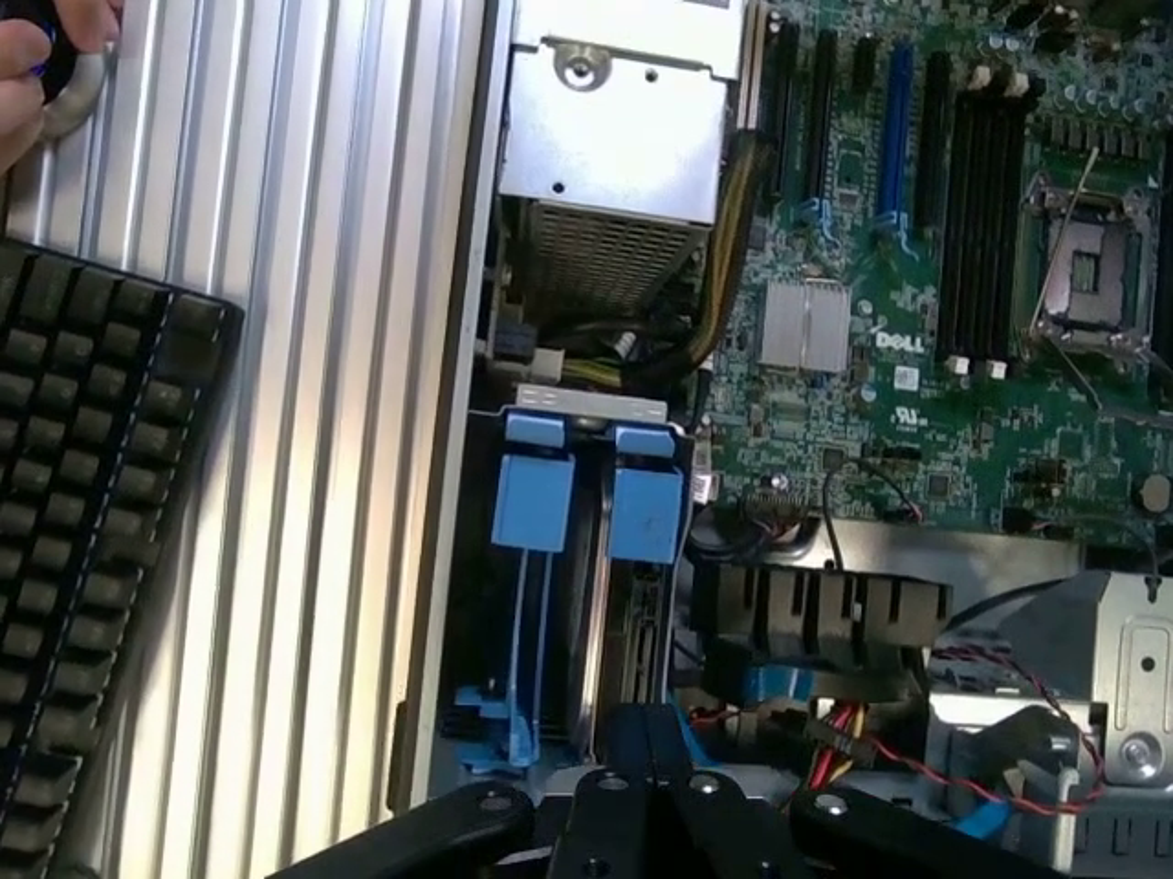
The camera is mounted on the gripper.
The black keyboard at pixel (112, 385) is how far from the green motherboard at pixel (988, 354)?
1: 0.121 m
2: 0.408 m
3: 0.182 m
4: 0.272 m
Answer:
2
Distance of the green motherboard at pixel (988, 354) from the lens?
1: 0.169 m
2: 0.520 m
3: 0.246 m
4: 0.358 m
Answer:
4
